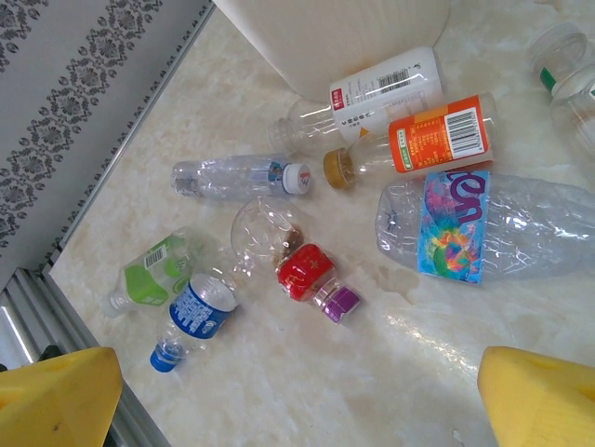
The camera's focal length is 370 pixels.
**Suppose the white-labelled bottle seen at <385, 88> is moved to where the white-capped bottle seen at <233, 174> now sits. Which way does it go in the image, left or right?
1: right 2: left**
2: left

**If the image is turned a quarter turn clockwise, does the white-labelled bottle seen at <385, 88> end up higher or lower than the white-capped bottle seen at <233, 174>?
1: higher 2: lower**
2: lower

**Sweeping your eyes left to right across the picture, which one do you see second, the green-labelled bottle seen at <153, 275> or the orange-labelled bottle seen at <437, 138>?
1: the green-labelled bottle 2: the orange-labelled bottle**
2: the orange-labelled bottle

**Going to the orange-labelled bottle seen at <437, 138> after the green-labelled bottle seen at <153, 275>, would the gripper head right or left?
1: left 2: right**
2: right

